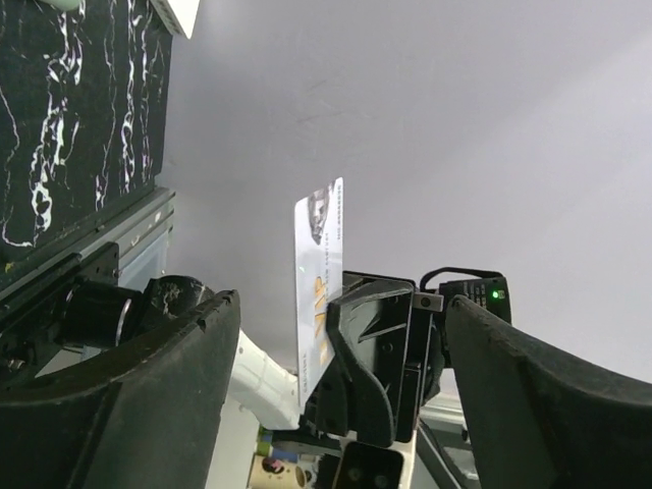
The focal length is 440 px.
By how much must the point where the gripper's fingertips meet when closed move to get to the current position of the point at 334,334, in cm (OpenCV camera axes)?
(-0.1, 2.2, 5.2)

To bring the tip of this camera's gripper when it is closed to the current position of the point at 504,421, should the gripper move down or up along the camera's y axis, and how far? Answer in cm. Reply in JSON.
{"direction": "down", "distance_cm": 1.8}

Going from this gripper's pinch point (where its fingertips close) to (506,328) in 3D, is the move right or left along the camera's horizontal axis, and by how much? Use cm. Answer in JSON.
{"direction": "right", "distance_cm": 3.9}

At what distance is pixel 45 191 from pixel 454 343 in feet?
1.205

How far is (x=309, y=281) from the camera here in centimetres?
17.5

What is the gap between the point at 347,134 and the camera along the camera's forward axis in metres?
0.641

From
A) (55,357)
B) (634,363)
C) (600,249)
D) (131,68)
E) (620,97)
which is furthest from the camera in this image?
(634,363)

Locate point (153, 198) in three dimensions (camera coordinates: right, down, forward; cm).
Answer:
(-24.3, -6.5, 63.4)

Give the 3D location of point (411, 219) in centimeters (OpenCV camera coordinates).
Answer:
(13.4, -3.9, 68.7)

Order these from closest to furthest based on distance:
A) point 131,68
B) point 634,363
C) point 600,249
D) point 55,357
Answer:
point 55,357 < point 131,68 < point 600,249 < point 634,363

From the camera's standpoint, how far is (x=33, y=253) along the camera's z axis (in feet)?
1.217

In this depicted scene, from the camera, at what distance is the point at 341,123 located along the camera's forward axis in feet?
2.086

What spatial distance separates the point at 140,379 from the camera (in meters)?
0.079

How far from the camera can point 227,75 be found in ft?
2.023

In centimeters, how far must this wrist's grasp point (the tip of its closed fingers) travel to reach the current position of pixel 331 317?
5.1

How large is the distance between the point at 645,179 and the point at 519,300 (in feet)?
0.868

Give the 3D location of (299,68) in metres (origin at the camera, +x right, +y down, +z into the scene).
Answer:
(-0.036, -0.242, 0.610)

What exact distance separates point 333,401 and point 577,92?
1.894ft

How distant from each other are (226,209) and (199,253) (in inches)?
3.61

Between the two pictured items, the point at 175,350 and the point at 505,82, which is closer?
the point at 175,350

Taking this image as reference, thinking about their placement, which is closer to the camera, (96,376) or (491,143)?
(96,376)

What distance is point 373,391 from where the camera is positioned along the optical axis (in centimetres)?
24.3

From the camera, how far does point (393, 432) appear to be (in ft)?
0.862

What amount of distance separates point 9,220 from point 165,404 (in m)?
0.320

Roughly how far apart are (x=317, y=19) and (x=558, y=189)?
1.416ft

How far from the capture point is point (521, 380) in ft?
0.268

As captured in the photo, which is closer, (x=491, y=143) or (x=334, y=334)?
(x=334, y=334)
